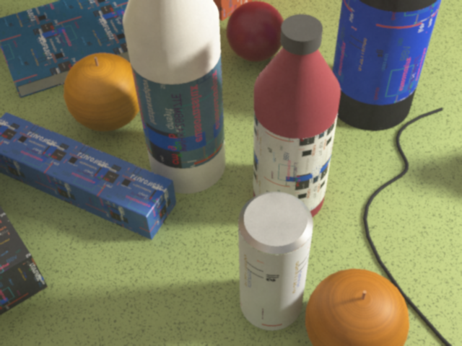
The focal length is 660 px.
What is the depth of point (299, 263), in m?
0.474
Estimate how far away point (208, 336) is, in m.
0.554
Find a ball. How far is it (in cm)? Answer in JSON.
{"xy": [255, 31], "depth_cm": 70.5}
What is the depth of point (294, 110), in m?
0.502
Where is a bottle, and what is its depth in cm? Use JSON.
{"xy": [295, 116], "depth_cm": 50.4}
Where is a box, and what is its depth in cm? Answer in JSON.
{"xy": [85, 176], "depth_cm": 61.1}
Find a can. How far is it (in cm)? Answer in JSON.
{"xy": [273, 259], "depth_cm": 45.7}
